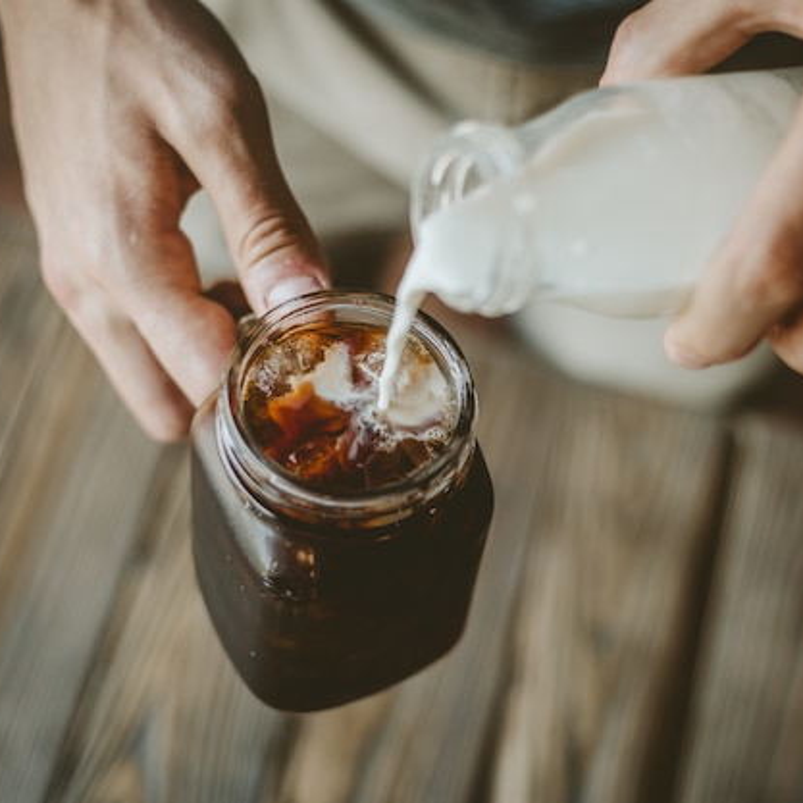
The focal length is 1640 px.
### Give the depth of the jar rim relative to the camera.
(a) 43.4 centimeters (b) 83.6 centimeters
(a) 43.4 centimeters

### How far is the glass mason jar from where the picture was taken?
(a) 203.9 centimeters (b) 20.0 centimeters (c) 94.1 centimeters (d) 43.4 centimeters
(d) 43.4 centimeters

### What distance separates the jar rim seen at (359, 499) from the glass mason jar seen at (337, 503)?
0.6 centimeters.

